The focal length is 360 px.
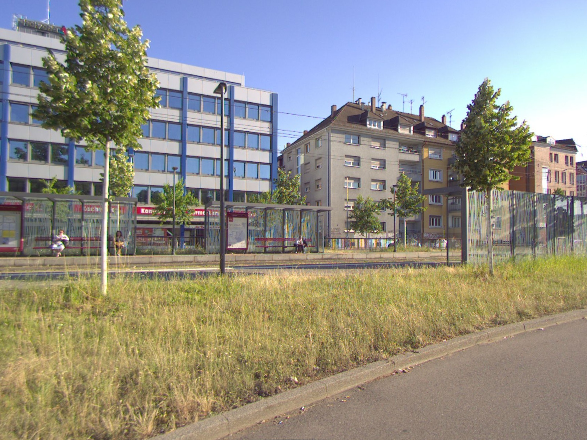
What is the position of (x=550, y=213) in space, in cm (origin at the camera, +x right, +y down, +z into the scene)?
(1000, -22, 1409)

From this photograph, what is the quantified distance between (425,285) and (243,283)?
416 centimetres

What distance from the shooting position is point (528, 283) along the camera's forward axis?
9216mm

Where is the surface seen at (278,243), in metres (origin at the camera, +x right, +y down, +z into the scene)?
(-0.89, 1.36, 21.70)

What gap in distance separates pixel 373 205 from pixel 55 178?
33.0 meters

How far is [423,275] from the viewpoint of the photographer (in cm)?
968

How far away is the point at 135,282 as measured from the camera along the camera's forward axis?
23.5ft

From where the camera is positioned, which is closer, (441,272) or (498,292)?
(498,292)

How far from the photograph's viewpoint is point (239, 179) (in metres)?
40.9

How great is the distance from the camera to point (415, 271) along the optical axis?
32.3 ft

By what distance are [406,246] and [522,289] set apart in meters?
20.0

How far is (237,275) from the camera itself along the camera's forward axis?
27.0 feet

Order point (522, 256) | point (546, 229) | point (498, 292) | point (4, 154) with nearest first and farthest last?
1. point (498, 292)
2. point (522, 256)
3. point (546, 229)
4. point (4, 154)

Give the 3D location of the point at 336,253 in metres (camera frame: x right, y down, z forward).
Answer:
(2.50, 1.86, 20.71)

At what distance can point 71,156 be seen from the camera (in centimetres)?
3421

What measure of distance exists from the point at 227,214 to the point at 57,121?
1488 centimetres

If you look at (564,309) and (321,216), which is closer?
(564,309)

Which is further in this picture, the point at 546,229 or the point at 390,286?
the point at 546,229

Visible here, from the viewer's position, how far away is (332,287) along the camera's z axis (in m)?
7.87

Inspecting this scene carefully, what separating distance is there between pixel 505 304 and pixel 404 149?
4918 cm

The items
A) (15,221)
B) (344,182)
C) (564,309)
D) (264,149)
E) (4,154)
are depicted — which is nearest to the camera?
(564,309)

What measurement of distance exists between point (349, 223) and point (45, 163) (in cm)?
3177

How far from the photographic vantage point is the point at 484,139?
10631mm
